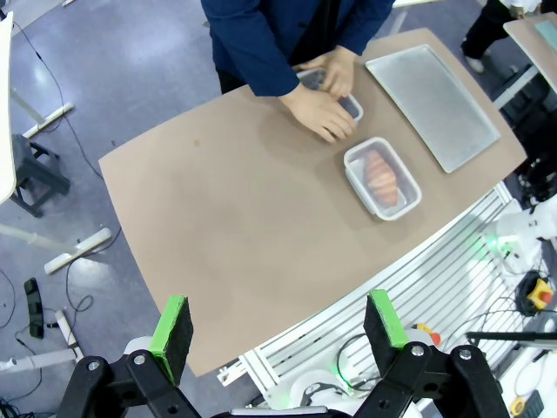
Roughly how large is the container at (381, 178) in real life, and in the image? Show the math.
Physical size ≈ 19.9 cm
Edges: (357, 144), (404, 215)
Size in the image = √((404 - 357)² + (215 - 144)²) = 85 px
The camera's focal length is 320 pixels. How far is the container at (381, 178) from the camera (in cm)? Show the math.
Distance from the camera = focal length · physical size / size in the image = 320 · 19.9 / 85 = 74.9 cm
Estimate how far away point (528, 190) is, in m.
1.778
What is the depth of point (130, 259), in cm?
156.6
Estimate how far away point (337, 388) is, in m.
0.613
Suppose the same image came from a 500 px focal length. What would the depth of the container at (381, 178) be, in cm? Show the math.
Distance from the camera = focal length · physical size / size in the image = 500 · 19.9 / 85 = 117.1 cm
